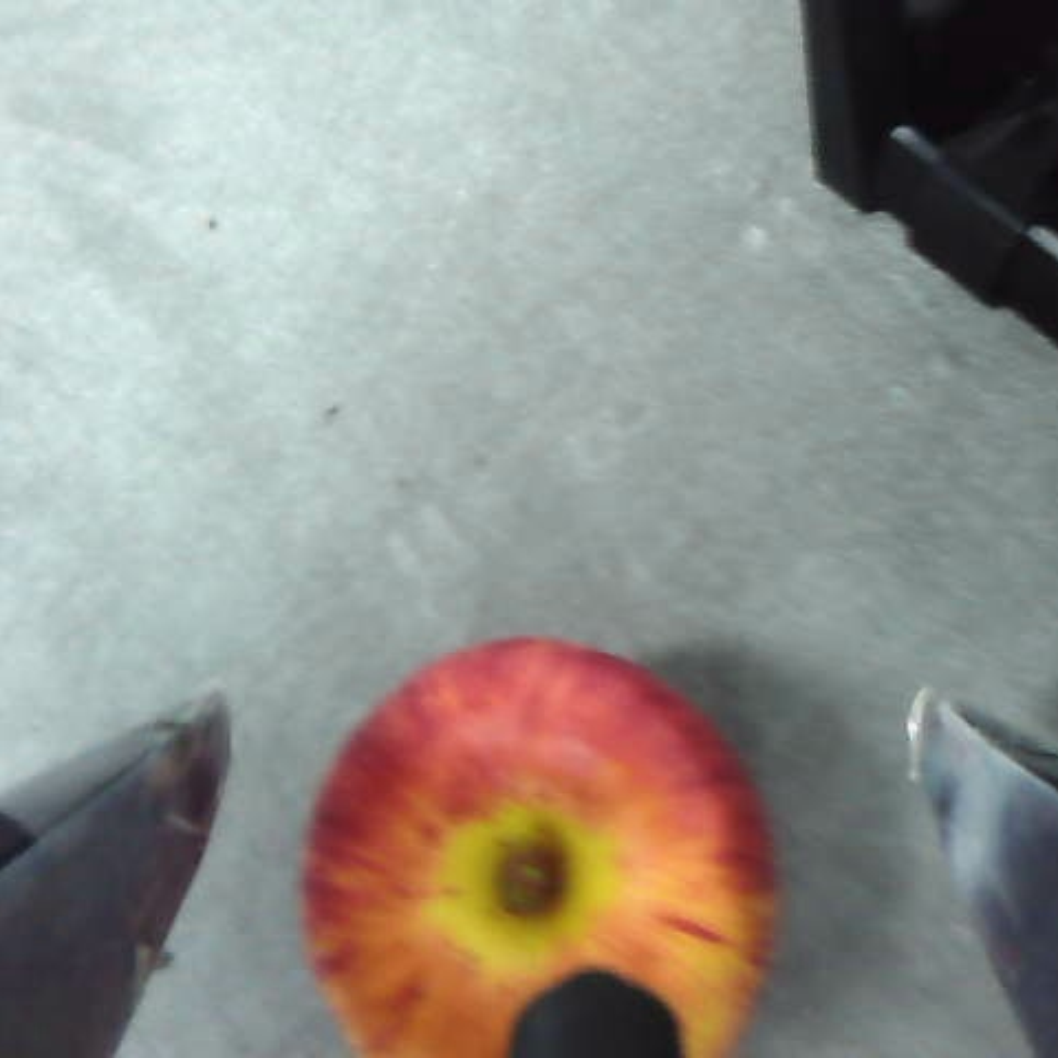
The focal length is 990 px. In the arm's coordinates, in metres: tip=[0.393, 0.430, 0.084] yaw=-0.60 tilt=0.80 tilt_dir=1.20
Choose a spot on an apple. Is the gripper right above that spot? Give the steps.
Apple: pixel (534, 816)
Going straight down, the gripper lands at: (578, 718)
Offset right in the picture ≈ -0.006 m
Offset up in the picture ≈ -0.013 m
Picture right, in the arm's axes = (cos(yaw), sin(yaw)) = (cos(-0.60), sin(-0.60)) = (0.825, -0.565)
Picture up, in the arm's axes = (-sin(yaw), cos(yaw)) = (0.565, 0.825)
Move = offset right × picture right + offset up × picture up = -0.006 × (0.825, -0.565) + (-0.013) × (0.565, 0.825) = (-0.012, -0.007) m
Target = tip + move = (0.393, 0.430) + (-0.012, -0.007) = (0.381, 0.423) m
Length of the move = √((-0.012)² + (-0.007)²) = 0.014 m
Lined up (within 0.02 m)? 0.014 < 0.02, so yes
